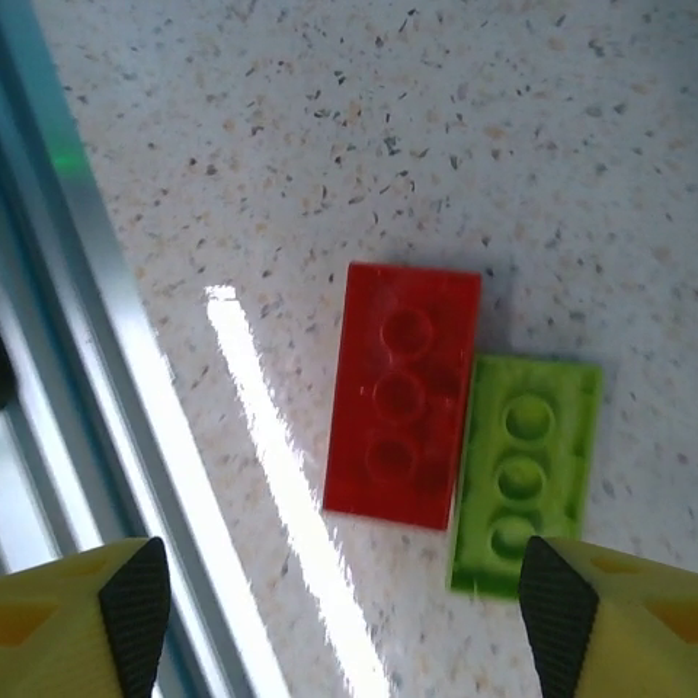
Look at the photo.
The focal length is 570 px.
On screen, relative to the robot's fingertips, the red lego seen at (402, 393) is higher.
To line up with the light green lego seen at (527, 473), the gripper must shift right.
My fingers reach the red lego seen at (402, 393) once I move 14 mm to the right, 2 mm up and 53 mm forward.
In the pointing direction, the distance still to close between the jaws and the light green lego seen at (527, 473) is 50 mm.
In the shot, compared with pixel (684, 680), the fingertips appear higher.
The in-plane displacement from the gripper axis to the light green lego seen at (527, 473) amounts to 48 mm to the right and 20 mm down.
